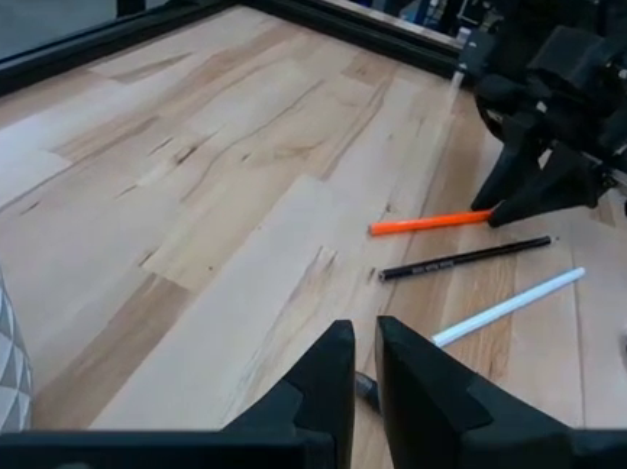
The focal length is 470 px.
Q1. From the gripper's fingertips, is the white pencil seen at column 537, row 293 at most 50 centimeters away in a straight line?
A1. Yes.

Q2. With respect to the white pencil seen at column 537, row 293, is the orange pencil seen at column 390, row 227 on the right or the left as seen in the photo?
A2. Left.

